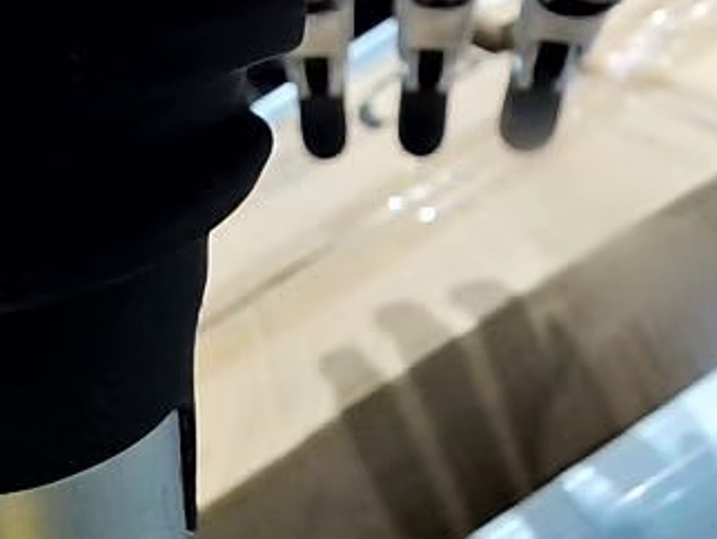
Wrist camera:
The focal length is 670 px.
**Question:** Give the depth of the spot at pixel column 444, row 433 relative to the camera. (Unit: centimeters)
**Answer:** 21.6 centimeters

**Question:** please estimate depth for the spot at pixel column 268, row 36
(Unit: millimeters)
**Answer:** 62 millimeters

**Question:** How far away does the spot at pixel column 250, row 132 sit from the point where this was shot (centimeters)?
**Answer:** 6.9 centimeters

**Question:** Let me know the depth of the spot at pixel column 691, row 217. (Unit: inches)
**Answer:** 8.5 inches

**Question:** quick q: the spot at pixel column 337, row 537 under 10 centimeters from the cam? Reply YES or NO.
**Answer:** NO

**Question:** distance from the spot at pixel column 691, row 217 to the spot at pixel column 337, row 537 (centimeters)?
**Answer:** 15.0 centimeters

